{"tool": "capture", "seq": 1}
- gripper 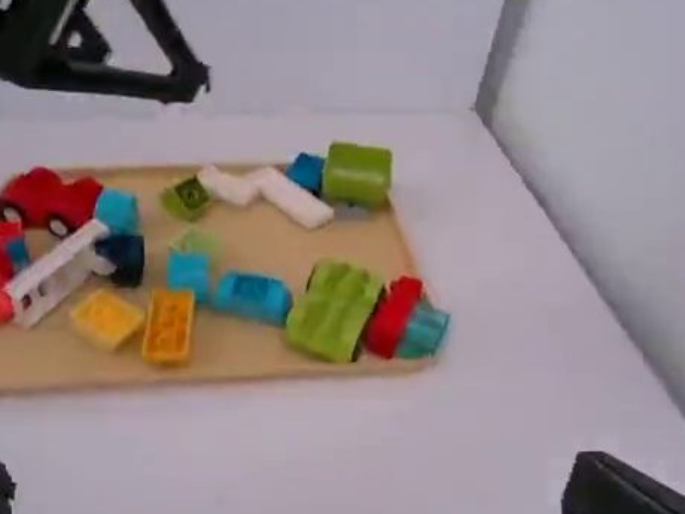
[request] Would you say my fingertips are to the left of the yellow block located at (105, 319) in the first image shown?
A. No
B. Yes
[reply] A
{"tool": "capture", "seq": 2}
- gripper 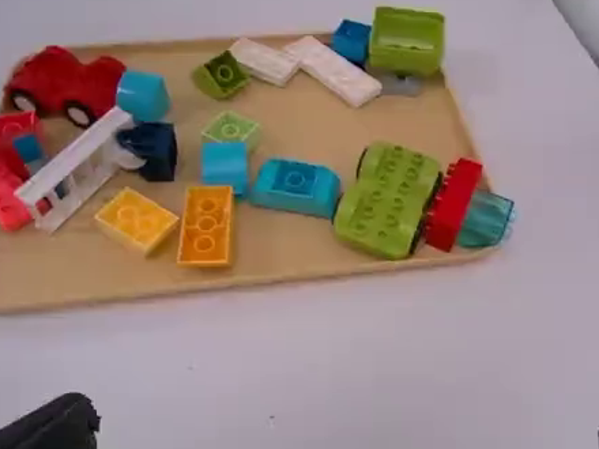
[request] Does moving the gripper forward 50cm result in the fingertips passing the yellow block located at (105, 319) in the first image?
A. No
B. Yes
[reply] B
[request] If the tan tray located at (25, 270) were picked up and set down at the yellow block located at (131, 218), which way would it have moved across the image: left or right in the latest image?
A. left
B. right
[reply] B
